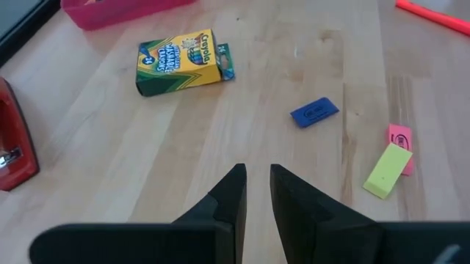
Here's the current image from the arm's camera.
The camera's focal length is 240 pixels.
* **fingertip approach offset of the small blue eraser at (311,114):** 15 cm.
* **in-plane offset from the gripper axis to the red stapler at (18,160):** Left by 24 cm, down by 6 cm.
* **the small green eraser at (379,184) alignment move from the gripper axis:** Right by 11 cm, down by 6 cm.
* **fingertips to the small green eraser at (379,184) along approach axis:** 8 cm.
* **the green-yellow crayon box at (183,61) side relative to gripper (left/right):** Left.
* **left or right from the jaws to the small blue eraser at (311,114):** Right.
